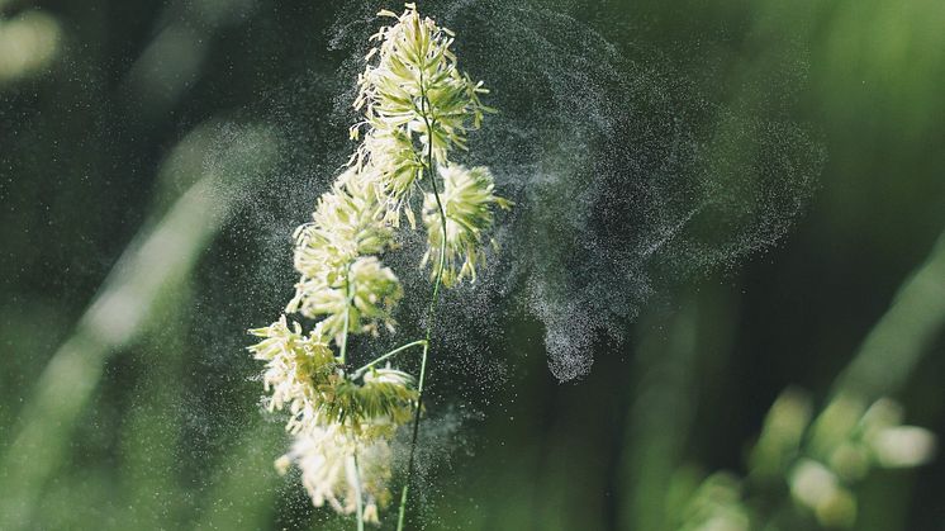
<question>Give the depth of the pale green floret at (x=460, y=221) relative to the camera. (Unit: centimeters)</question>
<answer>Approx. 19.0 cm</answer>
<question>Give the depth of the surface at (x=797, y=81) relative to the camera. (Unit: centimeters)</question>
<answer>Approx. 25.2 cm</answer>
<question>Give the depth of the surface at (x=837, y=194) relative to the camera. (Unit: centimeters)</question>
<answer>Approx. 25.3 cm</answer>
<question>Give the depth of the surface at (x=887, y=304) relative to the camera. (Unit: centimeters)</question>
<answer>Approx. 25.1 cm</answer>
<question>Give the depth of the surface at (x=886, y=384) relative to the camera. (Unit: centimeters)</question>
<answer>Approx. 24.7 cm</answer>
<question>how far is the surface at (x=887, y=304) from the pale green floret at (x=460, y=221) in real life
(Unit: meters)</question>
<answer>Approx. 0.101 m</answer>
